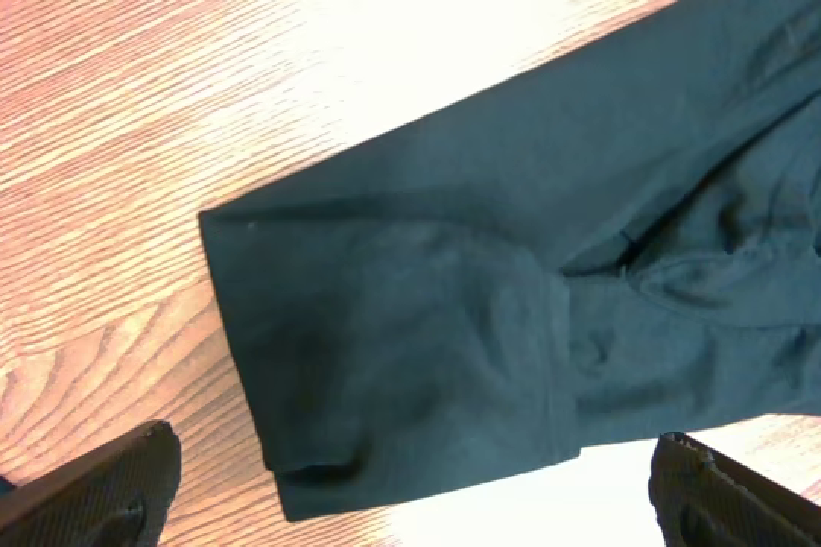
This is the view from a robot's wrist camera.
Q1. What's the distance from my viewpoint to the black fabric at (580, 268)? In inches, please.
A1. about 11.7 in

Q2. The gripper needs to line up with the black fabric at (580, 268); what side-to-side move does that take? In inches, please.
A2. right 3.8 in

